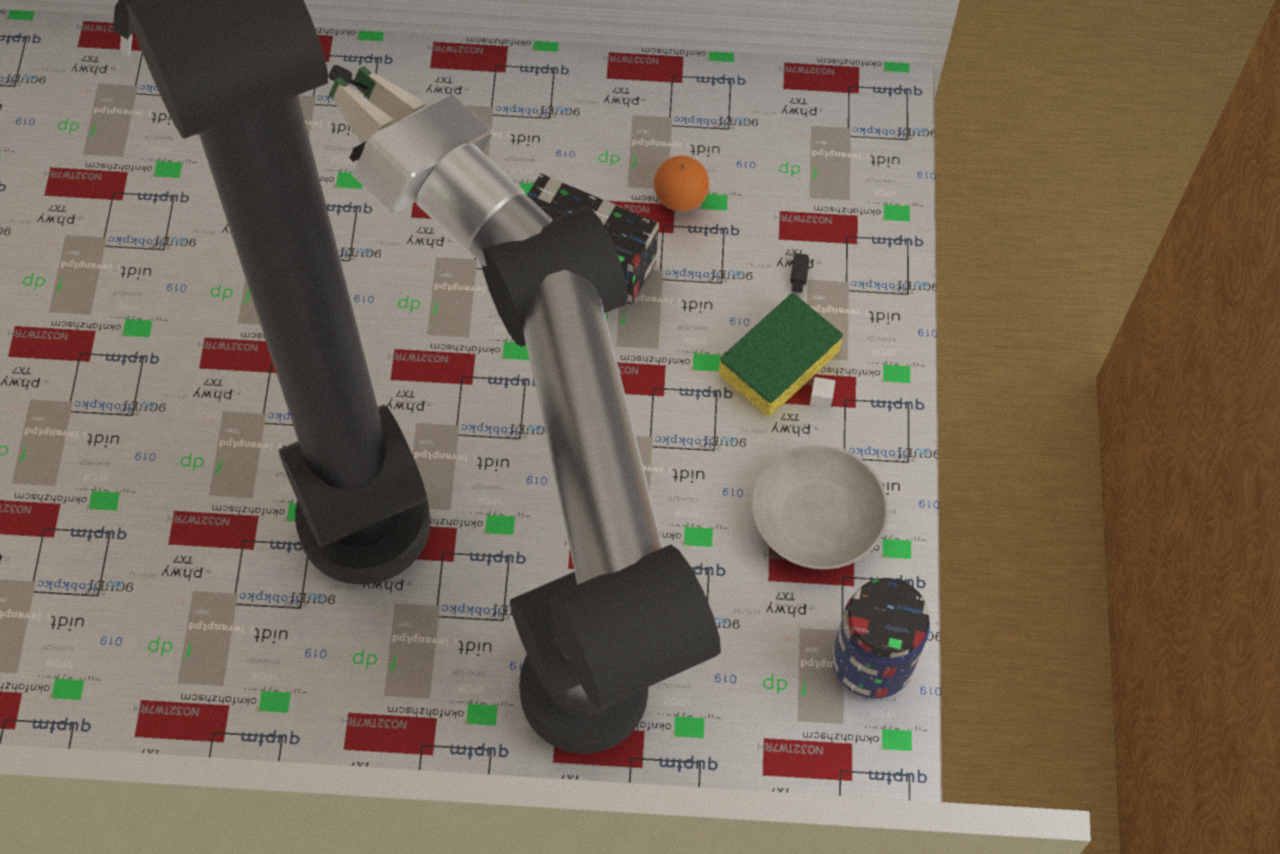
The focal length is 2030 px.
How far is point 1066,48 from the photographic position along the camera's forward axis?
10.681 feet

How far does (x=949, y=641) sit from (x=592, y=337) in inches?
48.52

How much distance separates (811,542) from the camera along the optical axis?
203.5cm

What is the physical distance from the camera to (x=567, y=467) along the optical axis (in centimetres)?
163.7

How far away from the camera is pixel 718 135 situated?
7.409ft

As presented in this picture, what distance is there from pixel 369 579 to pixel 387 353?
0.262 metres

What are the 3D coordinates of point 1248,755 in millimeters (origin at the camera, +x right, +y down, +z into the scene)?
(642, 346, 2138)

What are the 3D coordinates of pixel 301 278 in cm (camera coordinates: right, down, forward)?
(-26.9, -11.8, 161.0)

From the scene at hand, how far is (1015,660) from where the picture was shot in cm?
278.6

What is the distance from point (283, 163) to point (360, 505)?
1.557ft

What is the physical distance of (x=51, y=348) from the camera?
2119 mm

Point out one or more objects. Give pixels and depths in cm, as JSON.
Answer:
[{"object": "sponge", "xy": [780, 354], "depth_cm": 209.4}, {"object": "bowl", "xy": [820, 506], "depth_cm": 205.3}]

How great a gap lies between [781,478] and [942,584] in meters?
0.844

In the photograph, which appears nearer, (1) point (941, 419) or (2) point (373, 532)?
(2) point (373, 532)

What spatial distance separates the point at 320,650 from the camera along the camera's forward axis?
6.484 feet

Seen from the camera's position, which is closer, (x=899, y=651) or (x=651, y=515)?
(x=651, y=515)

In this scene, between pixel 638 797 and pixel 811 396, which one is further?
pixel 811 396

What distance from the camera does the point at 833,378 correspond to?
212.4 cm
